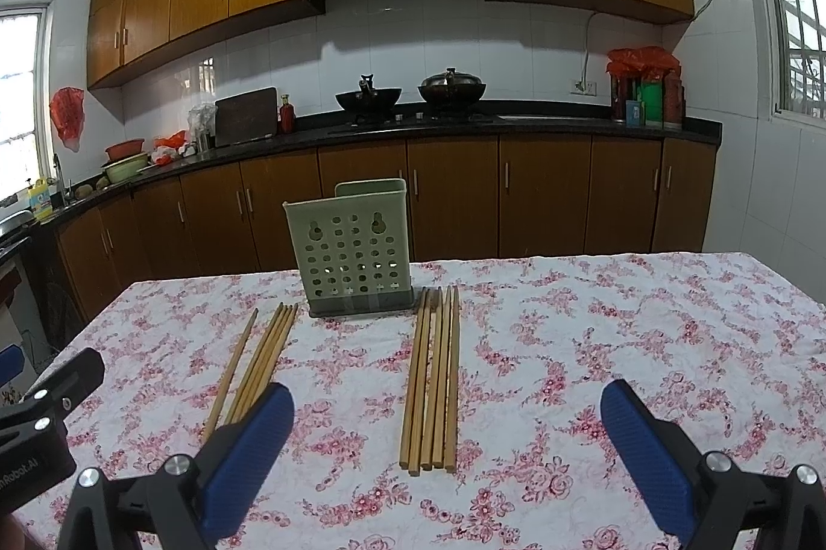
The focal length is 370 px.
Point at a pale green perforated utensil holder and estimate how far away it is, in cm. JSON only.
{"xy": [349, 240], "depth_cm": 38.2}
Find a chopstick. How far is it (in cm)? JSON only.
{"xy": [239, 348], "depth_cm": 36.2}
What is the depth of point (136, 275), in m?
1.440
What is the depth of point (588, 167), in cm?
147.6
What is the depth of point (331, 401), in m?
0.298
